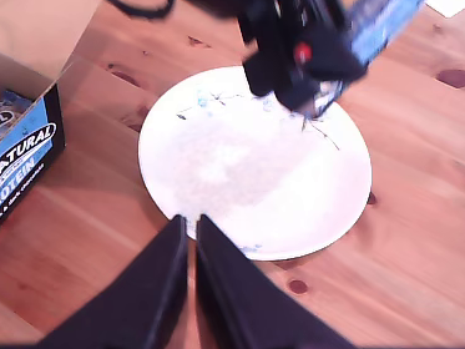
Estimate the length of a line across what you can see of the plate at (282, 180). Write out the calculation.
True span ≈ 19.1 cm
Opposite edges: (143, 124), (363, 208)
Span in the image = √((363 - 143)² + (208 - 124)²) = 235 px
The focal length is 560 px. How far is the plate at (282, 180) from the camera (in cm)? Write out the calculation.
Depth = focal length · true span / span in the image = 560 · 19.1 / 235 = 45.5 cm
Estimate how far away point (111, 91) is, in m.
0.552
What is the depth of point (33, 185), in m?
0.475
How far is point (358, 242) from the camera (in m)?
0.463
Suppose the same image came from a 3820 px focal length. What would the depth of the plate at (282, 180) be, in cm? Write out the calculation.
Depth = focal length · true span / span in the image = 3820 · 19.1 / 235 = 310.5 cm
